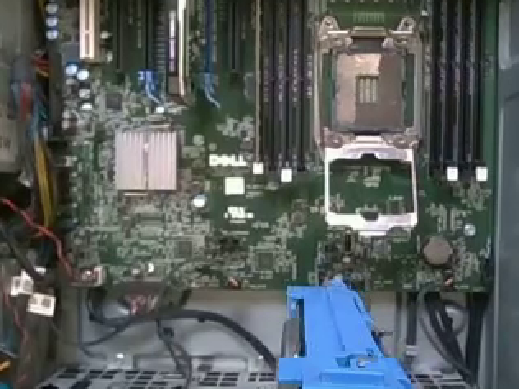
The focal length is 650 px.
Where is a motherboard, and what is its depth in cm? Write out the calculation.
Position in the image: (273, 50)
Edge pixels: (55, 73), (495, 73)
Size in pixels = 495 - 55 = 440 px
True size ~ 31.4 cm
Distance = focal length * true size / size in pixels = 650 * 31.4 / 440 = 46.4 cm
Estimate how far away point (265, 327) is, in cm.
47.8
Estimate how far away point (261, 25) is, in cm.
45.5
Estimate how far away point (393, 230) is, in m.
0.465
